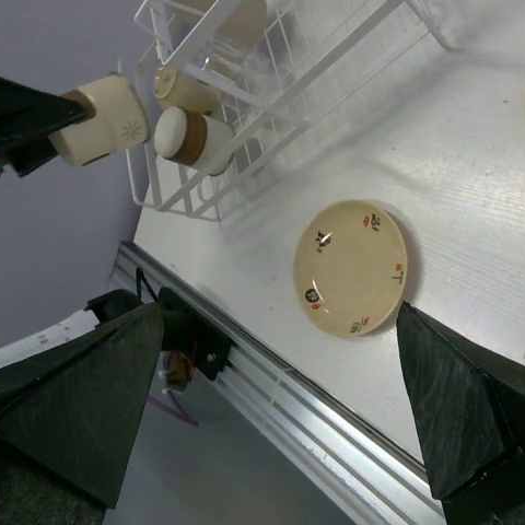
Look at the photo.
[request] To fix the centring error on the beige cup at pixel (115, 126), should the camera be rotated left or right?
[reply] left
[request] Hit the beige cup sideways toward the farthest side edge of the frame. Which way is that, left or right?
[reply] right
